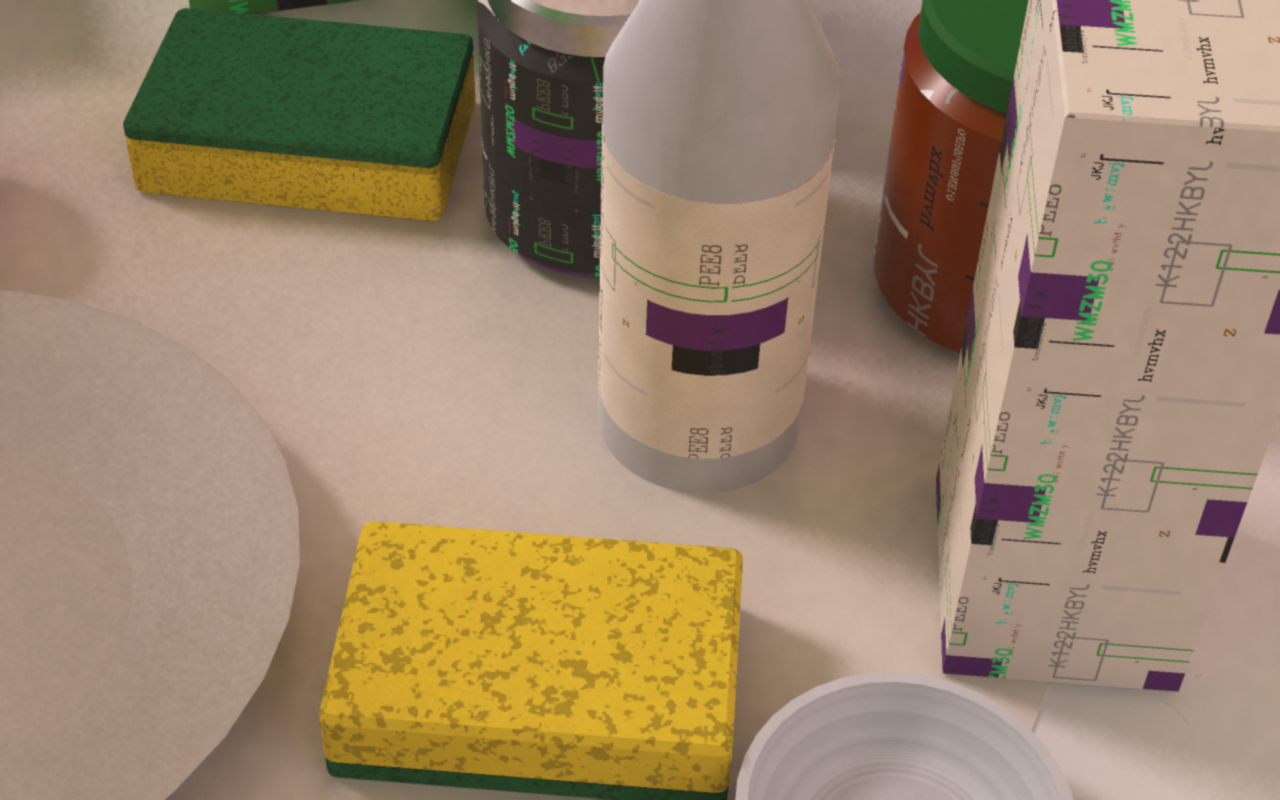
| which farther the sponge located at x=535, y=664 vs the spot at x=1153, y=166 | the sponge located at x=535, y=664 |
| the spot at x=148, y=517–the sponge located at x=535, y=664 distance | 5.1in |
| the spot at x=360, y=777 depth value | 20.4in |
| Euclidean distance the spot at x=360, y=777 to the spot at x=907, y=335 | 9.1in |
